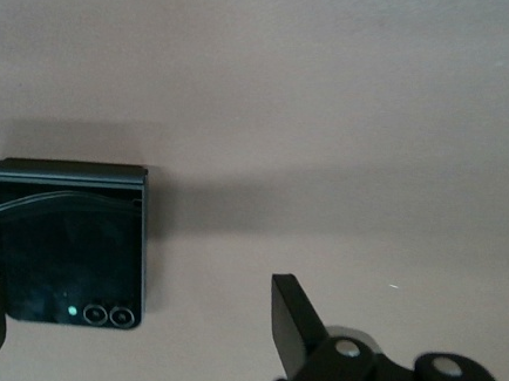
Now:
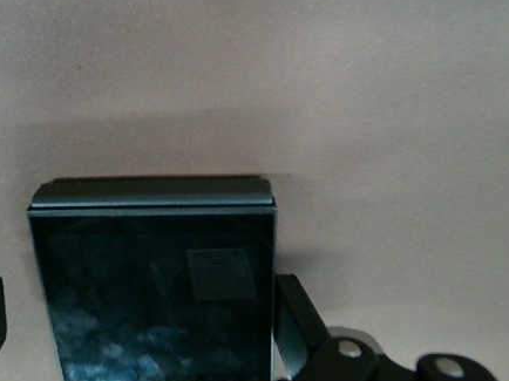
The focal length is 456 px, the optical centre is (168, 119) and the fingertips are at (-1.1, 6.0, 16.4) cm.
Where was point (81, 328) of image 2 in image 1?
[15, 260]
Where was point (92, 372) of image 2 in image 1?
[22, 293]
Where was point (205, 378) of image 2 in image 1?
[98, 300]
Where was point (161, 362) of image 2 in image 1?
[69, 288]
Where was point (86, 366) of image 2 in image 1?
[18, 288]
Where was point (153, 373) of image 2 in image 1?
[63, 295]
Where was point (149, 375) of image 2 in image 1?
[61, 297]
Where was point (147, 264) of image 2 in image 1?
[62, 218]
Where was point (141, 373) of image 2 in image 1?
[55, 295]
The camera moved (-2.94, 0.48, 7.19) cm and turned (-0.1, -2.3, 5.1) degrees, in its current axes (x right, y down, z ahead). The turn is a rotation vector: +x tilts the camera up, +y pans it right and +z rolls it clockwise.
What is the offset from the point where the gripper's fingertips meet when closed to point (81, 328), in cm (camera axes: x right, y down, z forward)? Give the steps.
Match in image 1: (15, 260)
Lens distortion: small
Without the rotation = (15, 260) rotated by (0.1, 2.3, -5.1) degrees = (48, 270)
Shift in y = 270 - 328 = -58 px
Pixels from centre = 270 - 119 = 151 px
Depth = (focal length × move down - pixels from centre × move ahead) / shift = (456 × 0.48 - 151 × 7.19) / (-58) = (218.88 - 1085.69) / (-58) = -866.81 / (-58) = 14.9 cm
Right of the camera = (x - centre x) × depth / focal length = (81 - 168) × 14.9 / 456 = -2.8 cm
Down from the camera = (y - centre y) × depth / focal length = (328 - 119) × 14.9 / 456 = 6.8 cm
From the fingertips = (right, down, depth) - fingertips = (-2.8, 6.8, 14.9) - (-1.1, 6.0, 16.4) = (-1.7, 0.8, -1.5) cm
Would closing now pinch that exact spot? yes
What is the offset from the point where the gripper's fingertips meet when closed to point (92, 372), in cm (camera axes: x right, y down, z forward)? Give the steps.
Match in image 1: (22, 293)
Lens distortion: small
Without the rotation = (22, 293) rotated by (0.1, 2.3, -5.1) degrees = (58, 301)
Shift in y = 301 - 372 = -71 px
Pixels from centre = 301 - 119 = 182 px
Depth = (focal length × move down - pixels from centre × move ahead) / shift = (456 × 0.48 - 182 × 7.19) / (-71) = (218.88 - 1308.58) / (-71) = -1089.7 / (-71) = 15.3 cm
Right of the camera ≈ -2.6 cm
Down from the camera ≈ 8.6 cm
From the fingertips = (right, down, depth) - fingertips = (-2.6, 8.6, 15.3) - (-1.1, 6.0, 16.4) = (-1.5, 2.6, -1.1) cm
Would closing now pinch that exact spot? no
